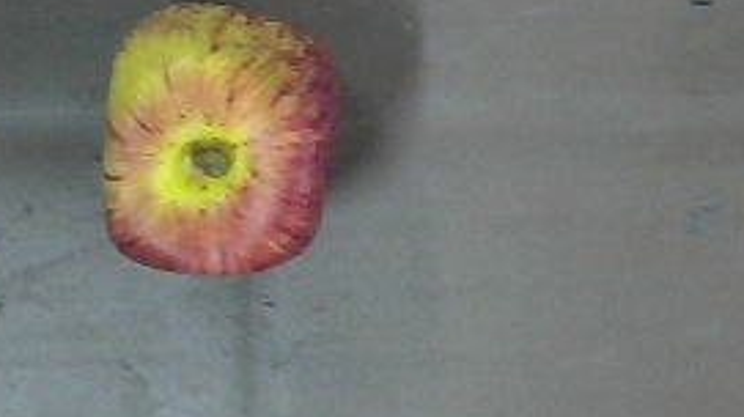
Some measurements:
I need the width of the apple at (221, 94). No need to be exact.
Close to 0.05 m.
